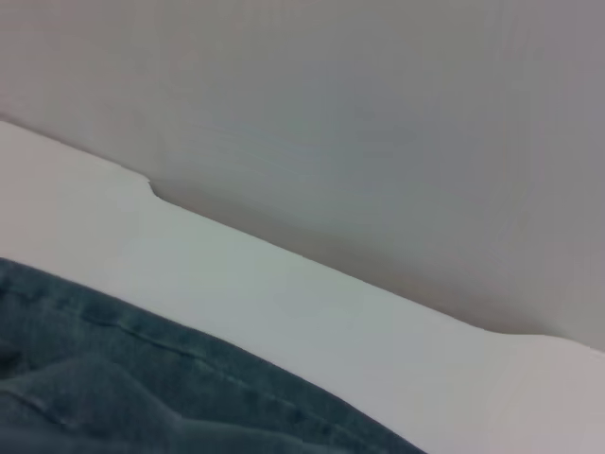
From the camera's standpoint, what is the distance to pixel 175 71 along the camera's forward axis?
1.511ft

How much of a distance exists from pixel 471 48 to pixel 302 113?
0.131 metres

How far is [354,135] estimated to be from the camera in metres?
0.394

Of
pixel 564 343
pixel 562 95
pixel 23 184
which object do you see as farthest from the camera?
pixel 23 184

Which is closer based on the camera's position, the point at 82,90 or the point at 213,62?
the point at 213,62

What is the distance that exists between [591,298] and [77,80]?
0.466 metres

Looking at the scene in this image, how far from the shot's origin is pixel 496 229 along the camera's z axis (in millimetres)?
369

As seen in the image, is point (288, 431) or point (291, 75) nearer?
point (288, 431)

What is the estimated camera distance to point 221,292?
16.13 inches

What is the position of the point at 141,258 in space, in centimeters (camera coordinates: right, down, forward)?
(-12.9, 2.3, 44.2)

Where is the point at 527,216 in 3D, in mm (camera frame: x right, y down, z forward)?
(134, -7, 353)

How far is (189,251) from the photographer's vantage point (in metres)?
0.453

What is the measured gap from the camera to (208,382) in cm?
33.8

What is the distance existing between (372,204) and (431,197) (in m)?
0.048

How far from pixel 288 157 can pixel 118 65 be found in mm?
180

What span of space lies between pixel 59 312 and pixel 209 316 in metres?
0.099

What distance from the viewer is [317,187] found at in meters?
0.438

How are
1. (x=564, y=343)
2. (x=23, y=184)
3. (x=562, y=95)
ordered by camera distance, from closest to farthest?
(x=562, y=95) → (x=564, y=343) → (x=23, y=184)

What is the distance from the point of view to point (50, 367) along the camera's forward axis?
33.9cm

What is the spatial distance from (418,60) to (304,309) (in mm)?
179

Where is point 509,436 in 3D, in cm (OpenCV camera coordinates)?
(10.9, 11.3, 31.4)

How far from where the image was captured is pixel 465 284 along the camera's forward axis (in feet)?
1.329

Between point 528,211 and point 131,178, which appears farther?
point 131,178
